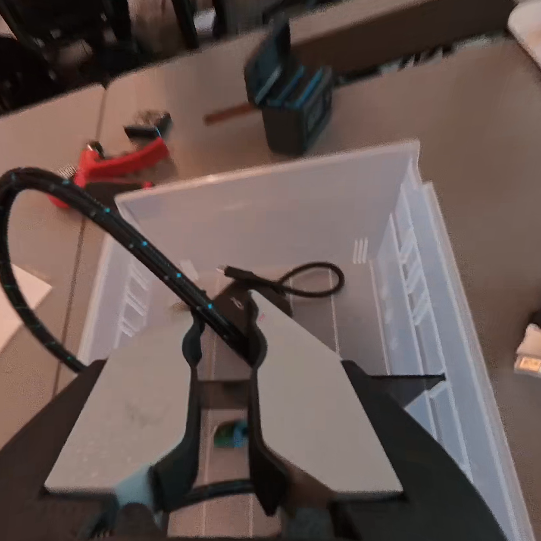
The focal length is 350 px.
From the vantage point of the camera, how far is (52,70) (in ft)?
7.412

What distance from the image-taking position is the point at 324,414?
0.077m

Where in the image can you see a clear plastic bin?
(408,270)

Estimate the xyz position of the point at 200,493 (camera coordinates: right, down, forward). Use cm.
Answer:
(-5.1, 16.5, 22.7)

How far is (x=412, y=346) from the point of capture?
9.12 inches

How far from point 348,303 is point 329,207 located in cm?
8.1

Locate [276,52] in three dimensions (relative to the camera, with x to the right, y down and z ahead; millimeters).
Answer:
(0, -209, 388)

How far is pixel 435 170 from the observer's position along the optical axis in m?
0.369

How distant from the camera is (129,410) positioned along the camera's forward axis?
0.235 ft

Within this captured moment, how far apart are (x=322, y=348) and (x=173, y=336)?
1.72 inches

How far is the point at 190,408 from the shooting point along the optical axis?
0.243ft

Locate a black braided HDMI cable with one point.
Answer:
(98, 220)

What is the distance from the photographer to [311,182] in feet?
0.865

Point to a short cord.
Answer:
[304,279]

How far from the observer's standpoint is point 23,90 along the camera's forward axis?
2165mm

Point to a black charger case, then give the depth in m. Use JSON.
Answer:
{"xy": [295, 108], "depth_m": 0.369}
